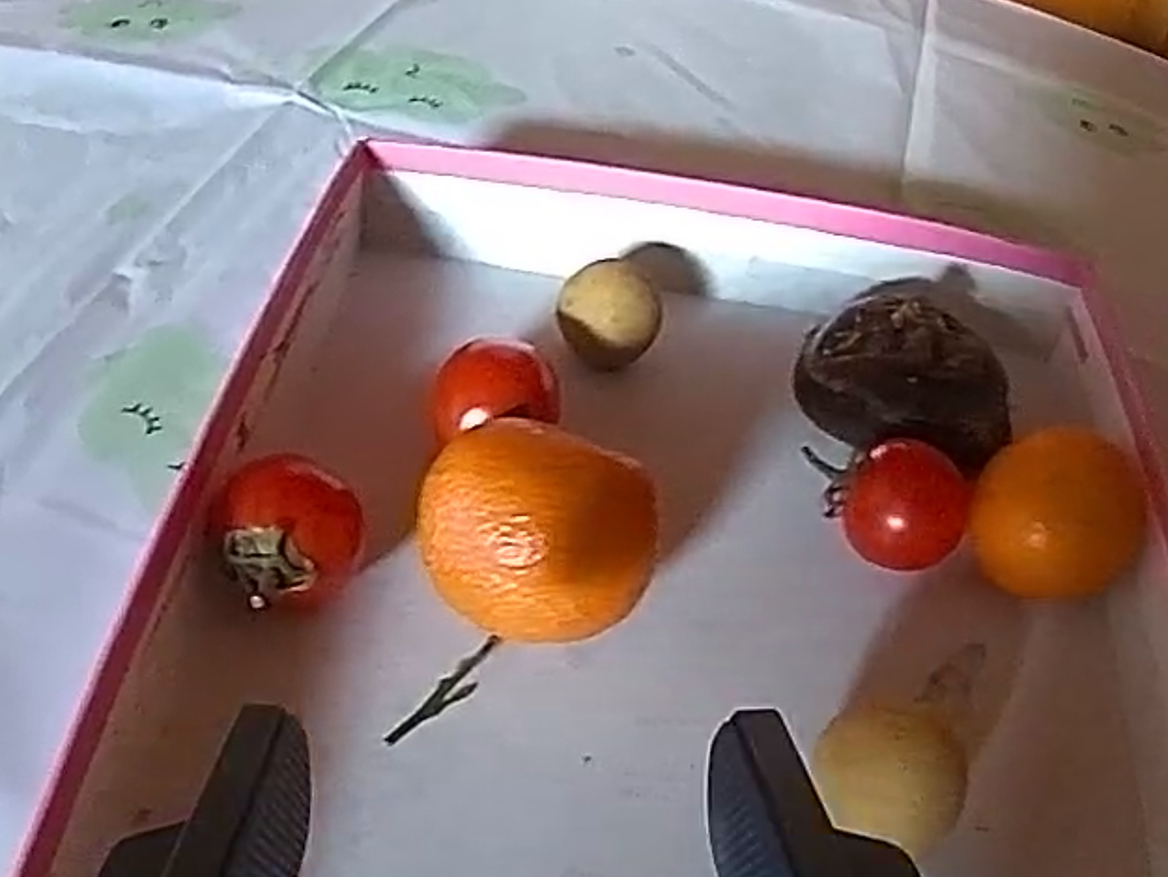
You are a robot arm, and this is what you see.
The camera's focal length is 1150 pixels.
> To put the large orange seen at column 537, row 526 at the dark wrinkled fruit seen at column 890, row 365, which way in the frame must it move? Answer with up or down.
Up
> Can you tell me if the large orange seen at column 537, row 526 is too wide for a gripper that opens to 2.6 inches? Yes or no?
No
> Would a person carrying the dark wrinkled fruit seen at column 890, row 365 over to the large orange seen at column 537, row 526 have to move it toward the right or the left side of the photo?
Left
